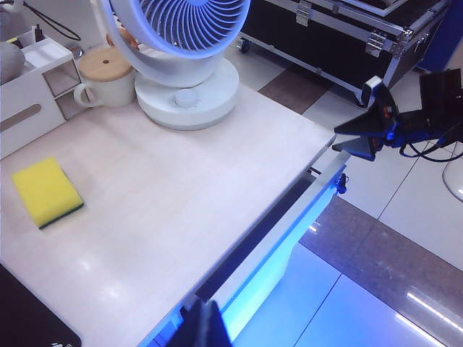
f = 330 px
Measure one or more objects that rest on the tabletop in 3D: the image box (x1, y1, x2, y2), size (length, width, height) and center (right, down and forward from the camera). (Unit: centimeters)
1. yellow sponge: [12, 157, 83, 228]; [10.2, 6.8, 3.1]; [-28.2, 3.1, 51.7] cm

